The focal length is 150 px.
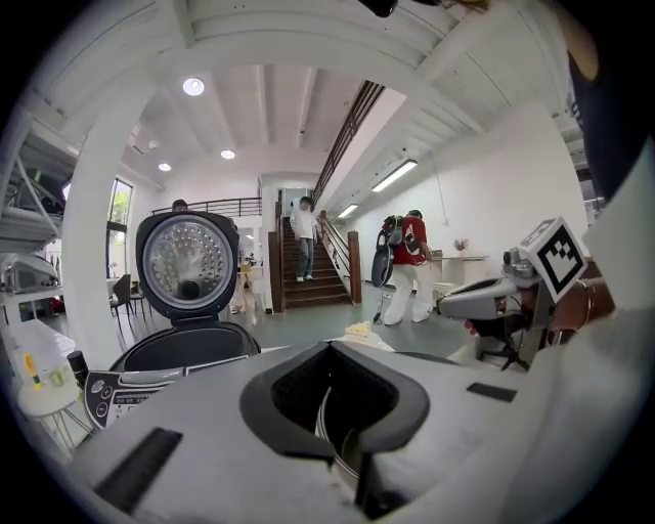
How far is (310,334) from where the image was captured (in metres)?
1.731

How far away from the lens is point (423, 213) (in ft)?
8.127

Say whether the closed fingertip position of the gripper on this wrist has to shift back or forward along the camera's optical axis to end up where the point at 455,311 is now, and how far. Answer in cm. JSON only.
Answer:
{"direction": "forward", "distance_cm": 4.6}

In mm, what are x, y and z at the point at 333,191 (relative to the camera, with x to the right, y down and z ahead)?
(123, -1653, 3404)

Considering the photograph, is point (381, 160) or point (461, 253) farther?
point (381, 160)

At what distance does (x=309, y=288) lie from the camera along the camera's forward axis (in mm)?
2927

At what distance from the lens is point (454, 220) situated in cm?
188.0

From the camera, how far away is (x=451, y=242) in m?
1.964

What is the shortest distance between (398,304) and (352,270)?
3.579 ft

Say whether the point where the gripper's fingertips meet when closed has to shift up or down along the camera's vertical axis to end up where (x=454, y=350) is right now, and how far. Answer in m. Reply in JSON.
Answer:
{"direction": "down", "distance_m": 0.730}

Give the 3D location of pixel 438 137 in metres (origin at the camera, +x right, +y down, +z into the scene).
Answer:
(1.675, -1.895, 1.640)

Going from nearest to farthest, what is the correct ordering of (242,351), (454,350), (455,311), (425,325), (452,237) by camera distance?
(455,311), (242,351), (454,350), (425,325), (452,237)

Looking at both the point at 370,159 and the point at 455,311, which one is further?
the point at 370,159

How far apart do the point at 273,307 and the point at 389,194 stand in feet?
11.249

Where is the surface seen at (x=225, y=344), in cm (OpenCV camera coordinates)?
(-22.5, 18.1, 28.0)

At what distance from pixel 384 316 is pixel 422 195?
2.239m

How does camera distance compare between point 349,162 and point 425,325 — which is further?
point 349,162

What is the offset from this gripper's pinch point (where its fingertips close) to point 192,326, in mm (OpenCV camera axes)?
(-339, 105, 180)

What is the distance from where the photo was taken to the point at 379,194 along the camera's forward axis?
3.692 meters

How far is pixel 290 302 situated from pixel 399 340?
181.0 centimetres

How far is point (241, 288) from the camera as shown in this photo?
2122 mm

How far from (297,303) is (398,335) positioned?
1698 millimetres

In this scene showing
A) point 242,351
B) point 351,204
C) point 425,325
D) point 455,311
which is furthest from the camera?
point 351,204

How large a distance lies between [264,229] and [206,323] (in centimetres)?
222.6

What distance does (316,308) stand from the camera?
2.527m

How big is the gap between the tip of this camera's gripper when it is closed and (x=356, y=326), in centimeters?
48.5

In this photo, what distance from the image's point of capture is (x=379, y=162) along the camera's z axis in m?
2.471
